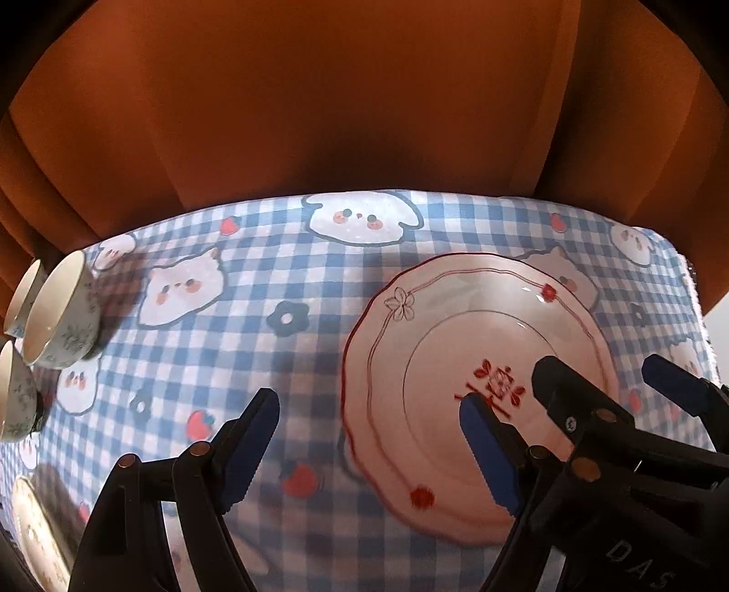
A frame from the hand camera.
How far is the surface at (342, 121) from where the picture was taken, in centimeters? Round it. About 19 cm.
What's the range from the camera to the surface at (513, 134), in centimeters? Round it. About 19 cm.
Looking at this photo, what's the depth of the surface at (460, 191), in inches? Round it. About 10 in.
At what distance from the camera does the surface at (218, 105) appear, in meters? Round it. About 0.16 m.
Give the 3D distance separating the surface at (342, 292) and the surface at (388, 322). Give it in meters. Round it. About 0.06 m.
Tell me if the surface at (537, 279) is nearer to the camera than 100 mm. No.
